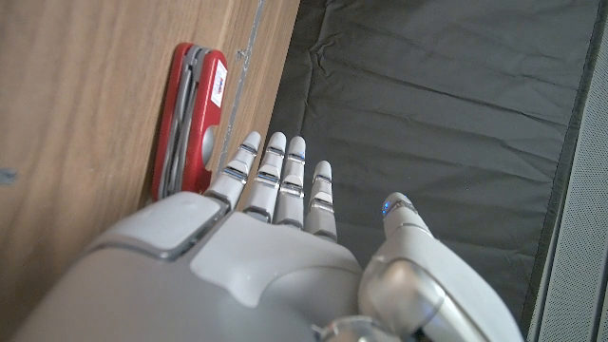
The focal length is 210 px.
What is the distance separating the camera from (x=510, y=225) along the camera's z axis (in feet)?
2.000

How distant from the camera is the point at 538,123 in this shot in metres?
0.601

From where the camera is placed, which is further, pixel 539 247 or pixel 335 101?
pixel 539 247

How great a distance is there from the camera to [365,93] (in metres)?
0.568

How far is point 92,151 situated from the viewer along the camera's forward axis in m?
0.107

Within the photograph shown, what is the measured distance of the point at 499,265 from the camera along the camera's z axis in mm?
612

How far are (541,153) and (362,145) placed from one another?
525mm

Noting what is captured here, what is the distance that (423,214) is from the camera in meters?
0.591

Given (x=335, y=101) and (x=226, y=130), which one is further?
(x=335, y=101)

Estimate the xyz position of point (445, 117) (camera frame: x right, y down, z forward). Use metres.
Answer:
(0.380, -0.156, 0.584)

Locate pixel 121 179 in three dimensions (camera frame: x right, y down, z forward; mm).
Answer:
(-114, 0, 129)

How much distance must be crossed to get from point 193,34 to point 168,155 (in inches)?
3.55

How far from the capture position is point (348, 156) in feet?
1.874

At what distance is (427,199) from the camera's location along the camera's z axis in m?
0.590

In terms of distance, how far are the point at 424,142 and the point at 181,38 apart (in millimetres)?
597

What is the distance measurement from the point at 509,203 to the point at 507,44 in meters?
0.415

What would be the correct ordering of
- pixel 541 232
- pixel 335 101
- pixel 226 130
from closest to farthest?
pixel 226 130
pixel 335 101
pixel 541 232

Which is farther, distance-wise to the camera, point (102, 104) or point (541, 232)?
point (541, 232)

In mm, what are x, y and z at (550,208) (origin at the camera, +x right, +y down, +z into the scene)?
(706, 81, 614)

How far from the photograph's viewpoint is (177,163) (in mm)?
148

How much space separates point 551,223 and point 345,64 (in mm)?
730

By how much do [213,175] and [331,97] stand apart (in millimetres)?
398

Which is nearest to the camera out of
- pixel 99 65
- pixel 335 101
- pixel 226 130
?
pixel 99 65
